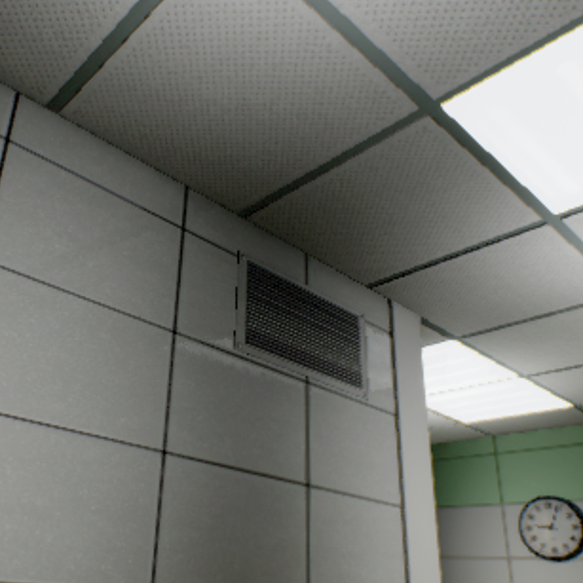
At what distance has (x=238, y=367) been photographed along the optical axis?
2.62m

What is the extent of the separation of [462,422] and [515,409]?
62cm

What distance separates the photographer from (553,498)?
594 cm

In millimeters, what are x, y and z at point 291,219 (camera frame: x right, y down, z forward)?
(-21, -331, 2960)

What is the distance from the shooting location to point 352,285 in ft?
11.5

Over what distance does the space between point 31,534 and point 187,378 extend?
86cm

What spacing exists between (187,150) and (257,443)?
4.13ft

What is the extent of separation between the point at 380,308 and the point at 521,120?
147 centimetres

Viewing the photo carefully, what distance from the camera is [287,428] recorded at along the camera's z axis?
9.01ft

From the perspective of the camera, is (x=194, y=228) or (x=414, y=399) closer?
(x=194, y=228)

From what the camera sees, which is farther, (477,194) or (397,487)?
(397,487)

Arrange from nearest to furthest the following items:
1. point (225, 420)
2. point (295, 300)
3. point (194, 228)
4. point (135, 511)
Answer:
point (135, 511)
point (225, 420)
point (194, 228)
point (295, 300)

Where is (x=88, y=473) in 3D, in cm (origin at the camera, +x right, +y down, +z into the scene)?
(-68, 62, 192)

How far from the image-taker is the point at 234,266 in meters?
2.81

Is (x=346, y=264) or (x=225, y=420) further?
(x=346, y=264)

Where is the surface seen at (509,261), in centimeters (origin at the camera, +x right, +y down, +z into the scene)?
(107, -14, 335)

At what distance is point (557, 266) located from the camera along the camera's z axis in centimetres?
341

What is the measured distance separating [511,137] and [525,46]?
0.44 m

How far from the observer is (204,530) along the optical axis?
221 centimetres

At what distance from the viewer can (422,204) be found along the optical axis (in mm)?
2880

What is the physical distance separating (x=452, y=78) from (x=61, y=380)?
1.67 meters

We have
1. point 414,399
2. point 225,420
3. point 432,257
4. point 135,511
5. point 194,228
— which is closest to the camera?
point 135,511

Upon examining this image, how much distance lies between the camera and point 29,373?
1.87 m
